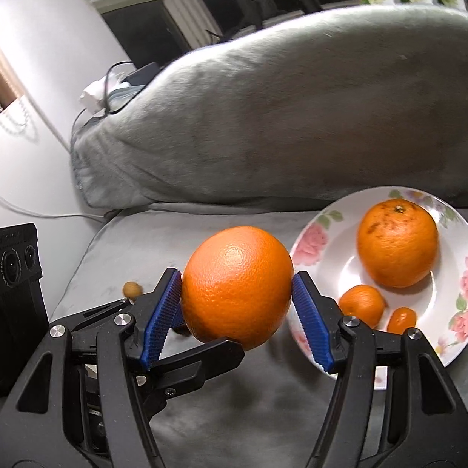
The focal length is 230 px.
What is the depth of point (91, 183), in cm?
42.2
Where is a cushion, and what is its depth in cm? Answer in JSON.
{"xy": [308, 110], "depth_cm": 16.5}
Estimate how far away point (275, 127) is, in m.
0.188
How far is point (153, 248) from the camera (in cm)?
35.3
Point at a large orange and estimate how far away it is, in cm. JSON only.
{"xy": [237, 287], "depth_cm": 10.4}
